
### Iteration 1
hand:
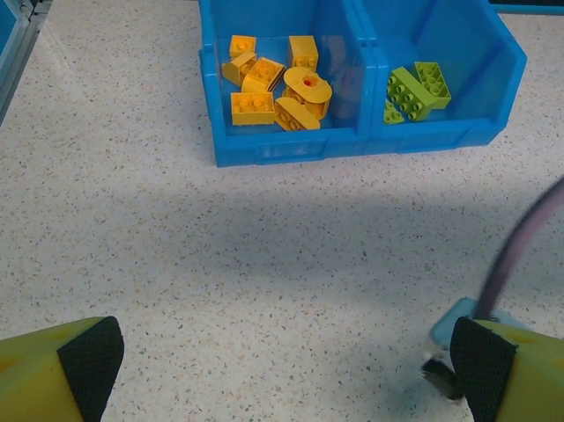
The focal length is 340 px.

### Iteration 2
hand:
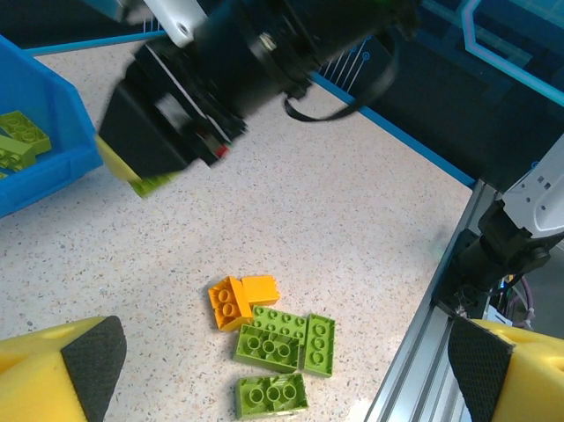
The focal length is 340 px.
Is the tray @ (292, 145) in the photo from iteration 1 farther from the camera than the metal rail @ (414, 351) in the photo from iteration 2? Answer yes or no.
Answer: no

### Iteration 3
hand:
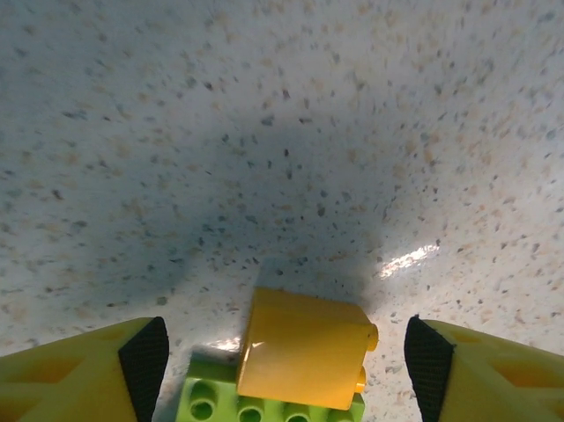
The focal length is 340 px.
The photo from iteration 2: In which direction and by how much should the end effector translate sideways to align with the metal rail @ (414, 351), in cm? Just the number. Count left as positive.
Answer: -15.8
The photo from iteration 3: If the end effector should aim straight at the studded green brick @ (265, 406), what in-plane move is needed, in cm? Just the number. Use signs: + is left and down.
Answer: (+0.7, +3.9)
